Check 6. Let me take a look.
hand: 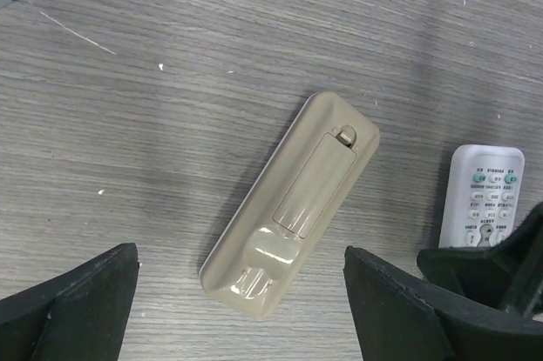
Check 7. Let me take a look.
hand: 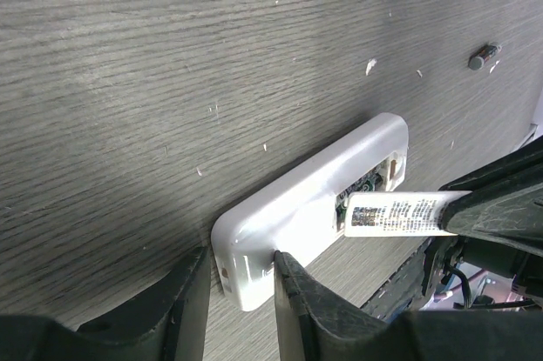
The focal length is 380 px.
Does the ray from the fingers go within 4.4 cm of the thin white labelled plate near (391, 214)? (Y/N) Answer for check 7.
N
